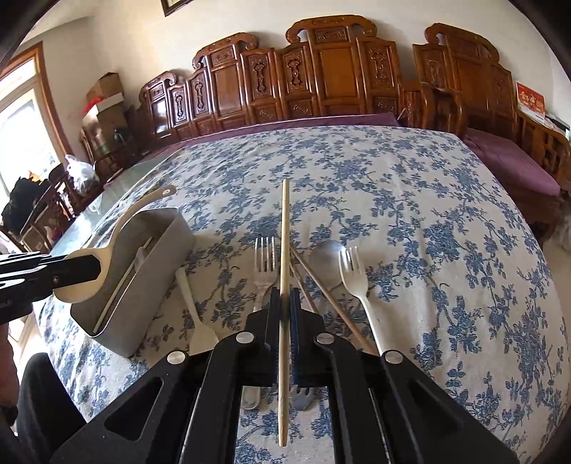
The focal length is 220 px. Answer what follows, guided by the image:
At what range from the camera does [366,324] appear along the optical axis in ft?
0.568

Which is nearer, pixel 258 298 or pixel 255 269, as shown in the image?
pixel 258 298

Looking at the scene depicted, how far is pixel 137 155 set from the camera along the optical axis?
153.3 cm

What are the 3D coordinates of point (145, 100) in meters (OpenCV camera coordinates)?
(-1.232, -1.247, 1.355)

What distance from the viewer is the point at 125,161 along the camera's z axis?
1.468 m

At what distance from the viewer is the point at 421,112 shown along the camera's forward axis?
1.820 feet

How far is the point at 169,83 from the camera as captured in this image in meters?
1.225

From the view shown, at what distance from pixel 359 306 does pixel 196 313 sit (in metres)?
0.166

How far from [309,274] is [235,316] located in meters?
0.085

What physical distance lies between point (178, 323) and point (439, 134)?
71.7 cm

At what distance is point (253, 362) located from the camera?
0.227 ft

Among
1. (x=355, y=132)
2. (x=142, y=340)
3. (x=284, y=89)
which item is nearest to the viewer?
(x=142, y=340)

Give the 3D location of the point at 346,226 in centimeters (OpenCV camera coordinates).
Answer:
(7.7, -1.8, 26.3)

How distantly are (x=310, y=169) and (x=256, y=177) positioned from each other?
0.105 m

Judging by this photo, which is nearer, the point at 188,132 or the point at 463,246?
the point at 463,246

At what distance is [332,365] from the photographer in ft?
0.216

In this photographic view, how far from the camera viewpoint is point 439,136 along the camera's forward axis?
43.4 cm
